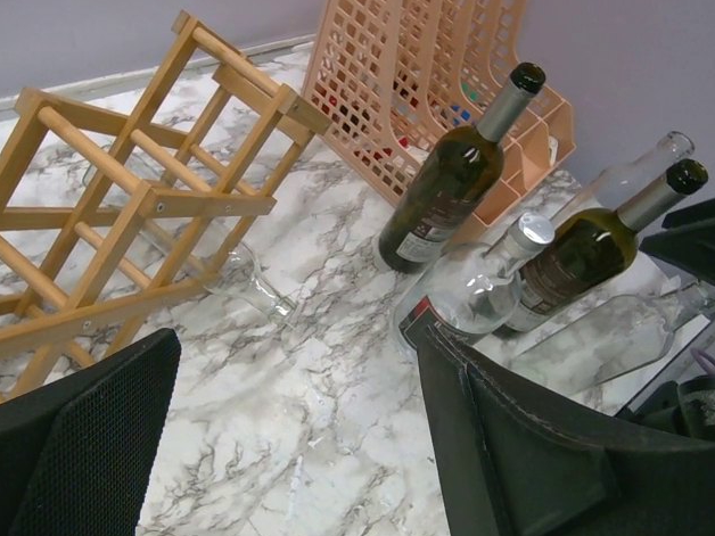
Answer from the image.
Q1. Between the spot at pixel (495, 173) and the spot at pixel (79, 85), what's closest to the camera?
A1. The spot at pixel (495, 173) is nearer the lens.

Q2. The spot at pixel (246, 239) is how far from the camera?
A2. It's 60.1 centimetres away.

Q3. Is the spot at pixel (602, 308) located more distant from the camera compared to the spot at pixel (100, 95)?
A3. no

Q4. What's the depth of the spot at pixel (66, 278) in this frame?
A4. Close to 50.8 centimetres.

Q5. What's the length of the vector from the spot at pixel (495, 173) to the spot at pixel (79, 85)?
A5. 55.3 centimetres or so.

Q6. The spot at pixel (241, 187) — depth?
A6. Looks like 52.6 centimetres.

